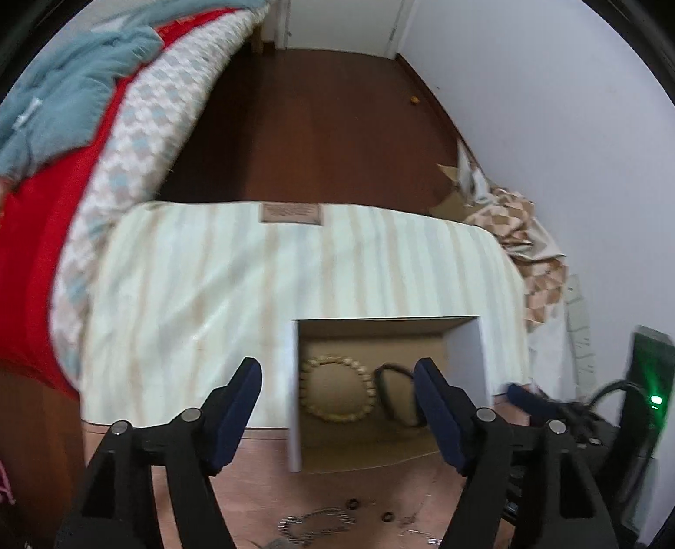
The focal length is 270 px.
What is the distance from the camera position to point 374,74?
4.662 ft

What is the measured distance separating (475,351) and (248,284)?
24.1cm

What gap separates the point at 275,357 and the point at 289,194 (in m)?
0.74

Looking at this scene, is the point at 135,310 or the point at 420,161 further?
the point at 420,161

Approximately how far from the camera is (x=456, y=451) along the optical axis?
69mm

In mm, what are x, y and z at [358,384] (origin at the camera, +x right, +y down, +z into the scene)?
(21, 110, 252)

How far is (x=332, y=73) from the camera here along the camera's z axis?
1.34 metres

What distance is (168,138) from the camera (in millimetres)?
364

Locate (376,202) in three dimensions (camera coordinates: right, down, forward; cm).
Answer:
(14.3, -26.4, 94.2)

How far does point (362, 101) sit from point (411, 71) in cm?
69.4

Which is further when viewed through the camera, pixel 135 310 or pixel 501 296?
pixel 501 296

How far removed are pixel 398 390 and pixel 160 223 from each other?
13.63 inches

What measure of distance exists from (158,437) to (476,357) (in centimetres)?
25.4

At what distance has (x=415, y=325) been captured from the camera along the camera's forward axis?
241mm

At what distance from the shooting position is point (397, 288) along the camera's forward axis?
30.4 cm

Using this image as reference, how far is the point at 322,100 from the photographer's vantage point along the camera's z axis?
1.17 metres

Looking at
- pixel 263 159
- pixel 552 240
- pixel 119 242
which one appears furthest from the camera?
pixel 263 159

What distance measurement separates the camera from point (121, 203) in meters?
0.29

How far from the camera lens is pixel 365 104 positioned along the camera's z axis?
121.5cm

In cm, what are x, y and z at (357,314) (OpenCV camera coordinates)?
(2.1, 4.3, 28.3)

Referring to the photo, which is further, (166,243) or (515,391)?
(166,243)

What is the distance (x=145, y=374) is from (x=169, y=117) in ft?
1.50

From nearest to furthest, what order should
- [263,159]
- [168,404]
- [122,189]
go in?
1. [168,404]
2. [122,189]
3. [263,159]
